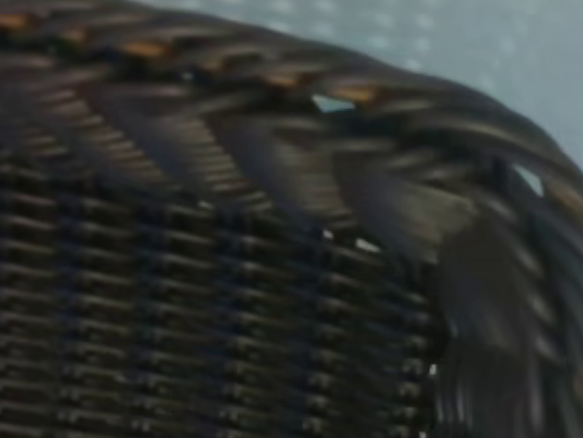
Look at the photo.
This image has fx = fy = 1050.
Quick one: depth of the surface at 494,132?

14.6 centimeters.

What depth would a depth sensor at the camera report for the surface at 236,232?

21.8 centimeters.

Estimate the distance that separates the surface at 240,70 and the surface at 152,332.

8.8 centimeters.

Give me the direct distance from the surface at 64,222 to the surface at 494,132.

11.2 centimeters.

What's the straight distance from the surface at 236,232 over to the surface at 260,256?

0.7 centimeters.

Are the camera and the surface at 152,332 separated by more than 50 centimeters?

No.

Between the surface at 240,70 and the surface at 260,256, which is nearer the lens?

The surface at 240,70.

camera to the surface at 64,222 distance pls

22.7 centimeters.

